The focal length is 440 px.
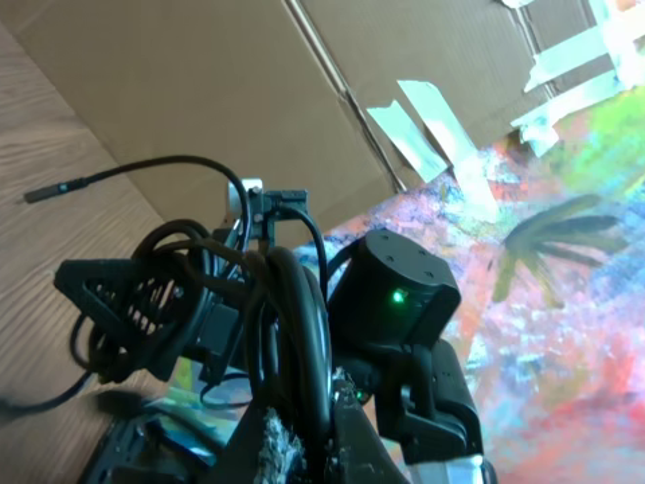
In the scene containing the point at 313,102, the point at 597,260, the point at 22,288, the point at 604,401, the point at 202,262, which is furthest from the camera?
the point at 604,401

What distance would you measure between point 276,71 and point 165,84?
0.20 meters

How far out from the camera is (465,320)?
0.98 metres

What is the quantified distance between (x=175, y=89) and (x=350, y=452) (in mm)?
810

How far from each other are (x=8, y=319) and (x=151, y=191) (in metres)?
0.40

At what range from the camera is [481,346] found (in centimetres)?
101.1

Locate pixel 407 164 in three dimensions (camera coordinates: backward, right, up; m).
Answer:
(-0.808, 0.156, 0.142)

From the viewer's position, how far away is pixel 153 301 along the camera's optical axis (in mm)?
234

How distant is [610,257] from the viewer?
0.90 m

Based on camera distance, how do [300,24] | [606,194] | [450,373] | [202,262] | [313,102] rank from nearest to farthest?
1. [202,262]
2. [450,373]
3. [300,24]
4. [313,102]
5. [606,194]

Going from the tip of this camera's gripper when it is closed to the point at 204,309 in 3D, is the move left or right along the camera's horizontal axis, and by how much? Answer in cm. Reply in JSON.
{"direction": "left", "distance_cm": 5.9}

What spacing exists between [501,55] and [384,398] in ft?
2.10

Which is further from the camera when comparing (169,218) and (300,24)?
(169,218)

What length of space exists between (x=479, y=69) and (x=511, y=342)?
2.002ft

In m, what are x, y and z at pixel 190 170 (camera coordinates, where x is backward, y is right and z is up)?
(-0.829, -0.253, 0.137)

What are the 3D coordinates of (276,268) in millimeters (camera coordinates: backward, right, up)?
(-95, -10, -6)

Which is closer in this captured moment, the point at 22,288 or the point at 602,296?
the point at 22,288

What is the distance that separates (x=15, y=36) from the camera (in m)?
0.73

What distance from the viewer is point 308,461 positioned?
79 millimetres

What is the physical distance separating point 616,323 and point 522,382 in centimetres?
24.7

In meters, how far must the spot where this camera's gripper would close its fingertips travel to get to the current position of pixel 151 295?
0.17

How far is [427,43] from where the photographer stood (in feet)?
2.35

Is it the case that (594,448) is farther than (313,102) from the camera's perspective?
Yes

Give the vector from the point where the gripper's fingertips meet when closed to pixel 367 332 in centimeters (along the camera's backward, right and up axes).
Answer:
(-18.5, 3.1, -2.4)

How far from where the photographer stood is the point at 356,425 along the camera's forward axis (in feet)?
0.23

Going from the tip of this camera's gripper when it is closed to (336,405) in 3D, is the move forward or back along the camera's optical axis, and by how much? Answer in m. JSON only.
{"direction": "back", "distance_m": 0.017}

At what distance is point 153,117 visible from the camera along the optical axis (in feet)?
2.58
